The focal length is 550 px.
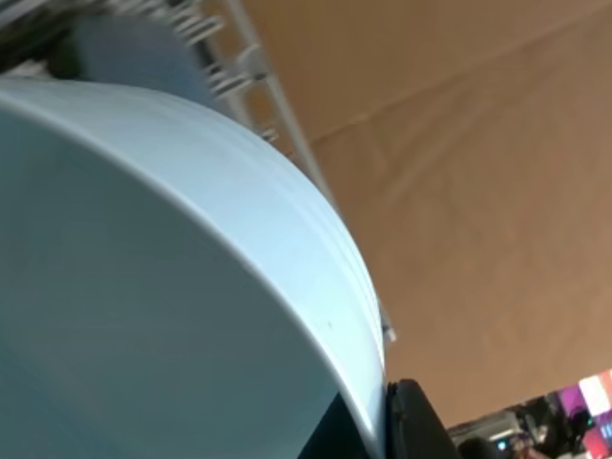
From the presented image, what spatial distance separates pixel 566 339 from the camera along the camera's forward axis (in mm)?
639

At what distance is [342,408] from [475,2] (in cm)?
56.4

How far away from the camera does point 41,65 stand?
0.31 m

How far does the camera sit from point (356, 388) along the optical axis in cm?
7.1

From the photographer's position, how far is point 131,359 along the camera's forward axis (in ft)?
0.45

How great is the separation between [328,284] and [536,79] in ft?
1.83

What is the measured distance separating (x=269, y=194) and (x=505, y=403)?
27.03 inches

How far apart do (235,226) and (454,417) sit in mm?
706

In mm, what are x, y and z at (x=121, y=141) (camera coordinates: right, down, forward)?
(-22, -11, 71)

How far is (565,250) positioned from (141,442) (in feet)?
1.89

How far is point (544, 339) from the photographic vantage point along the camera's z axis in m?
0.65

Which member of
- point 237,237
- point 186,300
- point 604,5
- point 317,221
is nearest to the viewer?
point 237,237

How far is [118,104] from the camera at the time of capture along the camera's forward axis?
0.09m

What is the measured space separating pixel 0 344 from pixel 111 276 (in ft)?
0.10

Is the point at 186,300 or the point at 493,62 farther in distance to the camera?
the point at 493,62

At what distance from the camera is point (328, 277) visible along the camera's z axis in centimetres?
8.7

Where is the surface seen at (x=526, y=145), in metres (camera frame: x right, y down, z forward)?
(0.243, -0.093, 0.581)

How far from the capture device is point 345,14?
58.1cm

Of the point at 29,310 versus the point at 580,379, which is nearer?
the point at 29,310

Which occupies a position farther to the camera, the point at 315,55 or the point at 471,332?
the point at 471,332

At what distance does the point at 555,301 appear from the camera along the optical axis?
2.060 ft

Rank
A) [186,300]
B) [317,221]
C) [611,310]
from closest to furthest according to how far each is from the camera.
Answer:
[317,221] < [186,300] < [611,310]

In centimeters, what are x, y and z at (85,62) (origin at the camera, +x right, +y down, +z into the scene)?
(-10.2, -7.9, 27.2)
